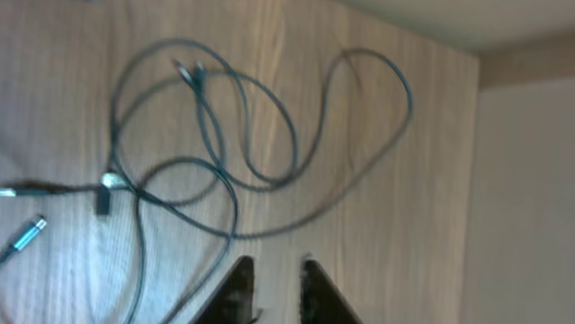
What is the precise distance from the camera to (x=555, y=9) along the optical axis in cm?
45.0

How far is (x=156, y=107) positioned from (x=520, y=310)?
0.564 meters

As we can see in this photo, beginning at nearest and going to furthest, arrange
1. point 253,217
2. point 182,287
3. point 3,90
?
1. point 3,90
2. point 182,287
3. point 253,217

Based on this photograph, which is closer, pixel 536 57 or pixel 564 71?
pixel 564 71

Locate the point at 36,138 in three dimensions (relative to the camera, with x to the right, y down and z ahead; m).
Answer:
(-0.212, -0.020, 0.294)

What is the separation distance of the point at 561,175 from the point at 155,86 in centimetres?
53.5

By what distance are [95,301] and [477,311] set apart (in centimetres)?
54.7

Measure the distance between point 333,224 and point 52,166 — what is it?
0.311 metres

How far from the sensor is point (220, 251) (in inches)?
14.93

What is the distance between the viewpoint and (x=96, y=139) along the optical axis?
0.317 m

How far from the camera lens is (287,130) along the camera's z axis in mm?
415

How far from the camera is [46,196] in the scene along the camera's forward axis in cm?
29.9

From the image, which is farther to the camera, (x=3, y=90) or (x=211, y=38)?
(x=211, y=38)

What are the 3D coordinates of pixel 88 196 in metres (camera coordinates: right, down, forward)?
(-0.178, 0.031, 0.315)

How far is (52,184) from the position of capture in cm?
30.1

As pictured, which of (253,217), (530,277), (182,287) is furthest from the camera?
(530,277)

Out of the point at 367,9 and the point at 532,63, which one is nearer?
the point at 367,9

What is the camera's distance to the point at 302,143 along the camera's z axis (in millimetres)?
426

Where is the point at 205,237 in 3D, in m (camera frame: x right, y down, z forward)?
(-0.085, 0.078, 0.371)

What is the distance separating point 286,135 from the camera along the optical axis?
1.362 ft

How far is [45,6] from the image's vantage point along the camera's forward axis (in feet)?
0.961

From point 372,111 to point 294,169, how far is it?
0.145 m

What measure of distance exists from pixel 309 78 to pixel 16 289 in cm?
35.4
